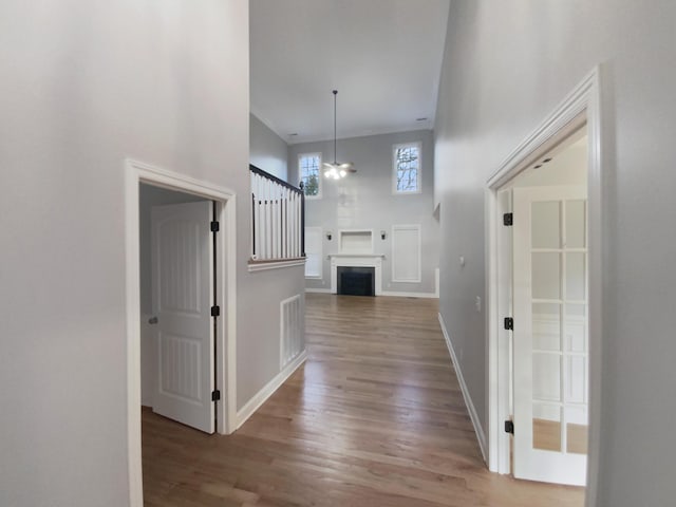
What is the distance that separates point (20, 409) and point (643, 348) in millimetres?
2121

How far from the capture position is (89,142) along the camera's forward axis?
131 cm

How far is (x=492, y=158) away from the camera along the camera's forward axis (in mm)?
1953

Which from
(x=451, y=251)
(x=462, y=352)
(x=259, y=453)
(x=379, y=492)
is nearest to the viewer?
(x=379, y=492)

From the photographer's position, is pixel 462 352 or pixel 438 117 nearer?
pixel 462 352

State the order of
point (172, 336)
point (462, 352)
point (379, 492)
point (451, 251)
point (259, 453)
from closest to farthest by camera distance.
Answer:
point (379, 492)
point (259, 453)
point (172, 336)
point (462, 352)
point (451, 251)

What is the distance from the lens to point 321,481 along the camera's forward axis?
1904 millimetres

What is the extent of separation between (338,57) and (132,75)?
4951 mm

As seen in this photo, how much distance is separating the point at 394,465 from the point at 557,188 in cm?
227

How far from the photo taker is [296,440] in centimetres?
230

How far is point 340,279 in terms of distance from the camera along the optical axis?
9328mm

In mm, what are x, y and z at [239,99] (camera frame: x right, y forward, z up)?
(-898, 2508, 1397)

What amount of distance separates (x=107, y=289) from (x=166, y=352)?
146 centimetres

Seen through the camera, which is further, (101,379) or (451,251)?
(451,251)

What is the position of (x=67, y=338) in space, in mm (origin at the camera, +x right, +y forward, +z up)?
(-1225, 1247, -384)

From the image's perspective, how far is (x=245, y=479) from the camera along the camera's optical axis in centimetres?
192

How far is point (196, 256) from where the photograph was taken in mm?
2377

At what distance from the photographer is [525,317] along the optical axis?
6.17 ft

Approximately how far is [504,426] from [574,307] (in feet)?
3.22

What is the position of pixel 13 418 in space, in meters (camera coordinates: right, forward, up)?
(-1.27, 1.08, -0.65)

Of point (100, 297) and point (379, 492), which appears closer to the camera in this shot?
point (100, 297)

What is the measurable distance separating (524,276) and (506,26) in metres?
1.54

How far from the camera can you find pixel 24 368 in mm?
1111
